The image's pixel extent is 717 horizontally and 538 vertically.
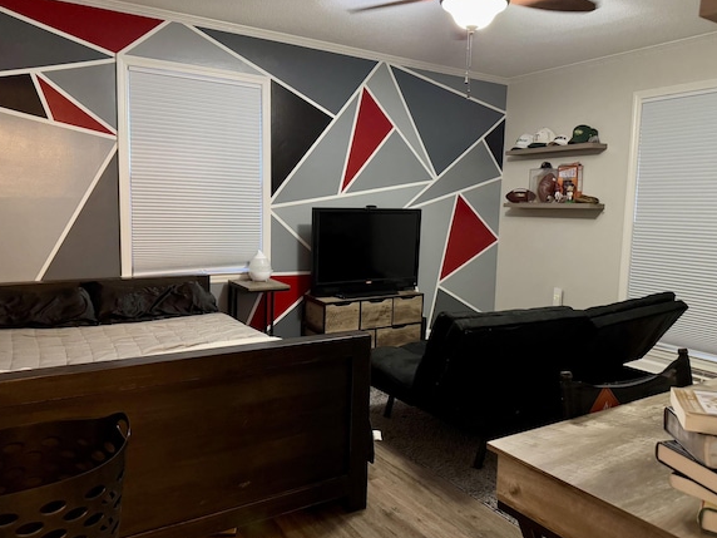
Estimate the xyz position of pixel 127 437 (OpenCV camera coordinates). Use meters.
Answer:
(-0.54, 0.39, 1.29)

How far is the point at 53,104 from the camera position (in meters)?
3.70

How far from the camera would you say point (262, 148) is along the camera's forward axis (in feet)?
14.8

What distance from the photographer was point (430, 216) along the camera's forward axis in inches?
216

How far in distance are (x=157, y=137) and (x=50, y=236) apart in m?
1.01

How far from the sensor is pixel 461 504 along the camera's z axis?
2.65 metres

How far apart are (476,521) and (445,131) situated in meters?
3.89

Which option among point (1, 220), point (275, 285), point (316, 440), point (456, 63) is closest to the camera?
point (316, 440)

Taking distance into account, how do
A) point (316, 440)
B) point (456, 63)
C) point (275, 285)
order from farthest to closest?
point (456, 63)
point (275, 285)
point (316, 440)

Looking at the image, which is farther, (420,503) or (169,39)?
(169,39)

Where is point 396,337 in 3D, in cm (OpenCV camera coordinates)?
(34, 60, 484)

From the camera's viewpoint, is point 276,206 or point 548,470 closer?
point 548,470

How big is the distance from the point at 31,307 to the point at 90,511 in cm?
281

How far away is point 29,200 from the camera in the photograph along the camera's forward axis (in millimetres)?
3665

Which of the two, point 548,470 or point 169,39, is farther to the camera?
point 169,39

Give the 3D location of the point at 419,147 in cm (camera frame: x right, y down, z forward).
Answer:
(59, -118, 532)

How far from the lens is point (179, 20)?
404 centimetres

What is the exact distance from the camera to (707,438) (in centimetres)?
83

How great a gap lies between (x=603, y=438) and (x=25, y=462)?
4.49ft

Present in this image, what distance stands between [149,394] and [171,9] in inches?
119

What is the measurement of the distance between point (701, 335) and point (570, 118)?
224cm

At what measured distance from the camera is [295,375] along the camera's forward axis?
232cm

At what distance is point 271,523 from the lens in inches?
97.3
